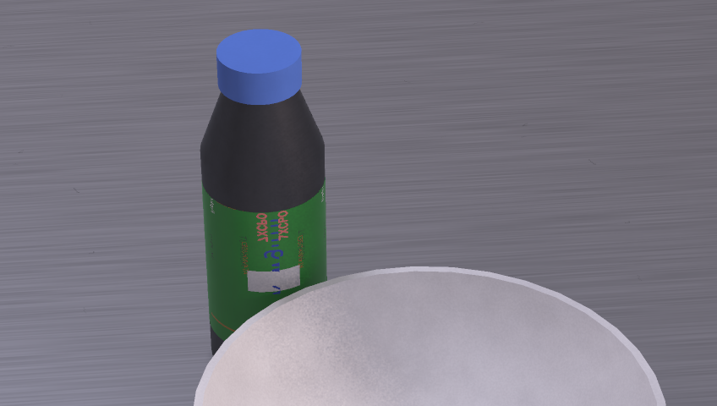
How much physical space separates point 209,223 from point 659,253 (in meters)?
0.201

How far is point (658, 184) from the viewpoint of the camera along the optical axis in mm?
946

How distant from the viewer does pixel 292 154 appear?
78.8 centimetres

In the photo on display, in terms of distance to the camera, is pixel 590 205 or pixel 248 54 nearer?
pixel 248 54

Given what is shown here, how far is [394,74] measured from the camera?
40.12 inches

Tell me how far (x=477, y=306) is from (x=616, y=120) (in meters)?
0.194

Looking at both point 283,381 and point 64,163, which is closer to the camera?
point 283,381

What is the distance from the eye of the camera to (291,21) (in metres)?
1.058

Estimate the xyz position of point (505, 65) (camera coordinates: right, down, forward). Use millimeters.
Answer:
(68, -63, 1025)

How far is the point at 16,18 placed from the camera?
1.062 m

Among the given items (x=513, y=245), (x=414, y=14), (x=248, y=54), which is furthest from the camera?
(x=414, y=14)

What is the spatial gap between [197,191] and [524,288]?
0.611 ft

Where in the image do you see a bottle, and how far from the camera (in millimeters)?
(260,182), 787 millimeters

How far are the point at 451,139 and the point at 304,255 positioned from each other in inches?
7.04

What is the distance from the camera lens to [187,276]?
0.895 metres

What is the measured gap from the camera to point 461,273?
2.694 ft

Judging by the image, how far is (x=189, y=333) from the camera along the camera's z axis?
865mm

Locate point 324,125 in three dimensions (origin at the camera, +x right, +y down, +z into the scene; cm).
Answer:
(-1.5, -3.4, 98.4)
